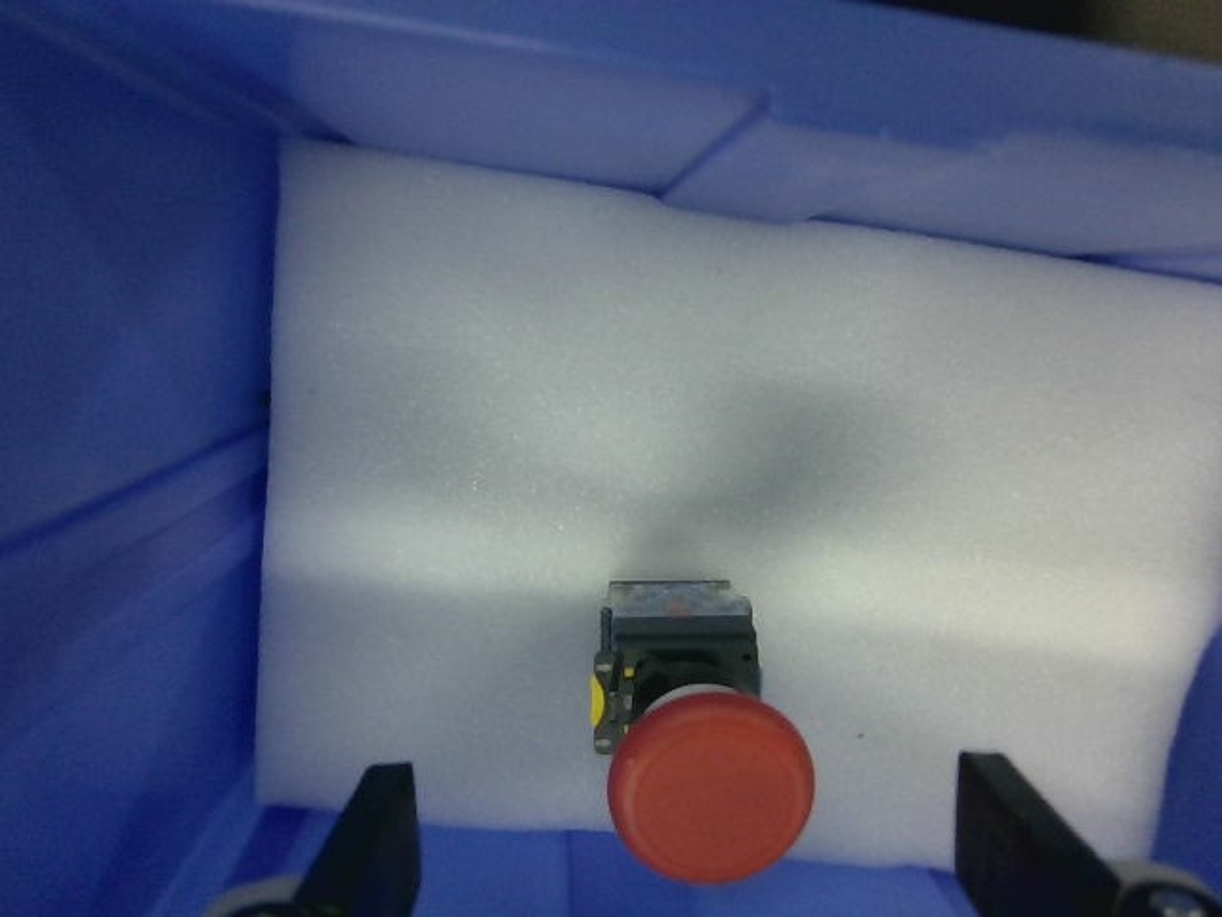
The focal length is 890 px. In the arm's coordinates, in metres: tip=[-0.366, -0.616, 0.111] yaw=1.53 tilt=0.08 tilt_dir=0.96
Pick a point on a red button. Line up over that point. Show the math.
Red button: pixel (705, 772)
Spot straight below the gripper: (680, 778)
Error right in the picture ~ 0.004 m
Error up in the picture ~ 0.001 m
Picture right, in the arm's axes = (cos(yaw), sin(yaw)) = (cos(1.53), sin(1.53)) = (0.041, 0.999)
Picture up, in the arm's axes = (-sin(yaw), cos(yaw)) = (-0.999, 0.041)
Move = error right * picture right + error up * picture up = 0.004 * (0.041, 0.999) + 0.001 * (-0.999, 0.041) = (-0.001, 0.004) m
Target = tip + move = (-0.366, -0.616) + (-0.001, 0.004) = (-0.367, -0.612) m
Length of the move = sqrt((-0.001)**2 + 0.004**2) = 0.004 m
Lined up to begin with (within 0.02 m)? 0.004 < 0.02, so yes
